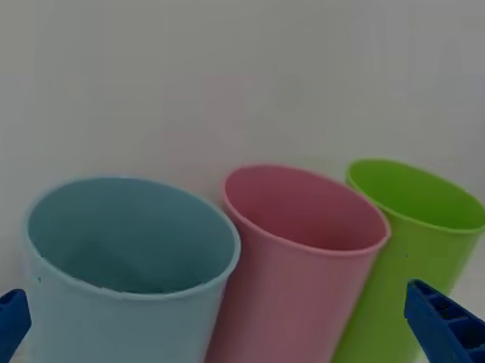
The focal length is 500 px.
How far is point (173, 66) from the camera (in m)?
0.518
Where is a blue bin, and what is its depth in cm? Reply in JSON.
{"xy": [122, 303], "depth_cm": 31.8}
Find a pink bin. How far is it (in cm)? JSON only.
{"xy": [306, 255], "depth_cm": 41.6}
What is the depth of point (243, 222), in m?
0.433
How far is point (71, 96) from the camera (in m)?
0.483
